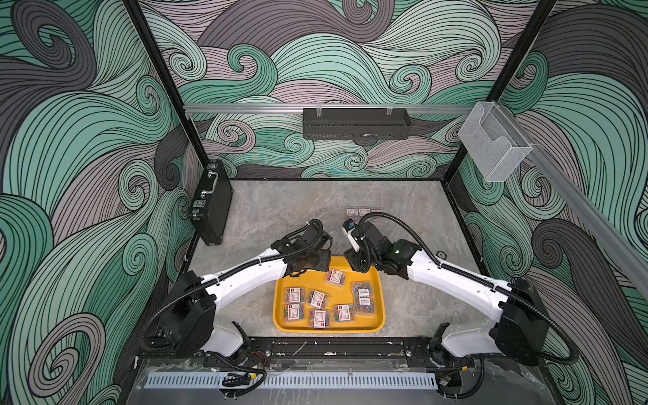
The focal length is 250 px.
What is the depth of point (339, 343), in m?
0.782
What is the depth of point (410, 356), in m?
0.741
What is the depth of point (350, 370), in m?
0.723
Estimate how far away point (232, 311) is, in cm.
83.2
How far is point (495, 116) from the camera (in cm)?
90.1
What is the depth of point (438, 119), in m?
1.026
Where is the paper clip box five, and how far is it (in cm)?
(316, 299), 83.0 cm
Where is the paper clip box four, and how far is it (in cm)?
(294, 295), 84.0 cm
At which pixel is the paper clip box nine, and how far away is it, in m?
(360, 289), 0.855 m
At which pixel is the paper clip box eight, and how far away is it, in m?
(344, 313), 0.804 m
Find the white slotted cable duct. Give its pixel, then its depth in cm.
(288, 381), 70.7 cm
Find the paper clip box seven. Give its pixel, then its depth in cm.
(319, 319), 78.8 cm
